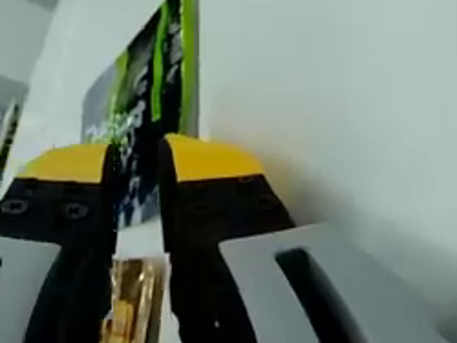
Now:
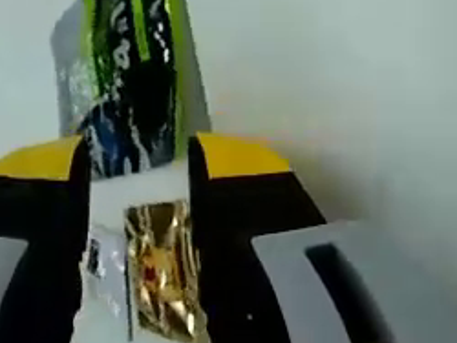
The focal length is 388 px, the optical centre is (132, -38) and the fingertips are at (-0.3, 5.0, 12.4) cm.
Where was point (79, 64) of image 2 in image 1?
[103, 123]
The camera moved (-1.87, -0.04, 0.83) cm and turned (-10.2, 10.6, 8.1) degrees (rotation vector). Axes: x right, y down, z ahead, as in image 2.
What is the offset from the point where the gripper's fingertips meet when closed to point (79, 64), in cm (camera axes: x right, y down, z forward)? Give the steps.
In image 1: (103, 123)
Lens distortion: noticeable, but triangulation still works here
Corrected for the turn = (103, 123) rotated by (10.2, -10.6, -8.1) degrees = (51, 57)
Parallax in x = 51 − 79 = -28 px
Pixels from centre = 51 − 132 = -81 px
Depth = (focal length × move right − pixels from centre × move ahead) / parallax = (388 × (-1.87) − (-81) × 0.83) / (-28) = (-725.56 − (-67.23)) / (-28) = -658.33 / (-28) = 23.5 cm
Right of the camera ≈ -3.3 cm
Down from the camera ≈ 6.4 cm
From the fingertips = (right, down, depth) − fingertips = (-3.3, 6.4, 23.5) − (-0.3, 5.0, 12.4) = (-3.0, 1.4, 11.1) cm
Would the fingertips close on that exact spot? no
